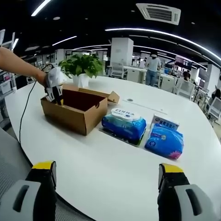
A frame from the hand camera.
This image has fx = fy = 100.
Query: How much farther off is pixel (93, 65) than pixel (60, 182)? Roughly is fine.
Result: 57 cm
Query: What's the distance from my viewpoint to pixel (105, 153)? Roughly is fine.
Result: 27 cm
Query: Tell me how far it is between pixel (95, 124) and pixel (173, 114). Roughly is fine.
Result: 48 cm
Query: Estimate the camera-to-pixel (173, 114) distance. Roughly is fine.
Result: 51 cm
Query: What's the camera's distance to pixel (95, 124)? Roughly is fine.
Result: 37 cm
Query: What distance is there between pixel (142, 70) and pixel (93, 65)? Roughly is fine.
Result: 279 cm
